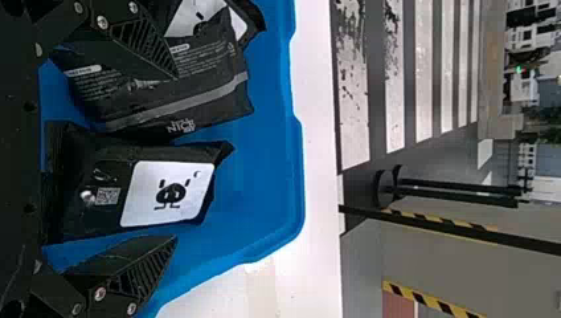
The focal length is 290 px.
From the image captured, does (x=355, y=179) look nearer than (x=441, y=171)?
Yes

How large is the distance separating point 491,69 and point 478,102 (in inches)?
35.26

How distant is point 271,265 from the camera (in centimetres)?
37.6

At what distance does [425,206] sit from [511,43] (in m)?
7.437

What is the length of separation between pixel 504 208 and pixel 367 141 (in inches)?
48.13

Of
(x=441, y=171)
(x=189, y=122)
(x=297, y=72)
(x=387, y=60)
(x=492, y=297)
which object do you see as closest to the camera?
(x=189, y=122)

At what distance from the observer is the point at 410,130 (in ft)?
9.380

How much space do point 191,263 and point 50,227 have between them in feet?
0.313

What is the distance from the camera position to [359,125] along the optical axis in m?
2.074

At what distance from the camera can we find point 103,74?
18.3 centimetres

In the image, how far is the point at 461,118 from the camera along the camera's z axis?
445.6cm

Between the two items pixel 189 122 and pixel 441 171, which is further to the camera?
pixel 441 171

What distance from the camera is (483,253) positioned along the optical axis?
1923 millimetres

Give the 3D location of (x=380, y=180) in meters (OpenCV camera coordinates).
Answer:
(0.804, 0.185, 2.313)

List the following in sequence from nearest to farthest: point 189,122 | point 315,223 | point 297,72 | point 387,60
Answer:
point 189,122
point 297,72
point 315,223
point 387,60

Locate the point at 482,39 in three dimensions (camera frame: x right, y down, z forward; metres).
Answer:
(3.834, -2.265, 5.396)

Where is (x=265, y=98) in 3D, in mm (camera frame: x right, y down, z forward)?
(-16, -59, 287)

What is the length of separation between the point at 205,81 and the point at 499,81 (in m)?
7.709

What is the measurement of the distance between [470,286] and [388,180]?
3.066ft

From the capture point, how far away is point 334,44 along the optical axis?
1.787 m

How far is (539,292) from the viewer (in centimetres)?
175.5

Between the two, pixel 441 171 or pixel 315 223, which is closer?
pixel 315 223

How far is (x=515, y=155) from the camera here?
9.061 meters
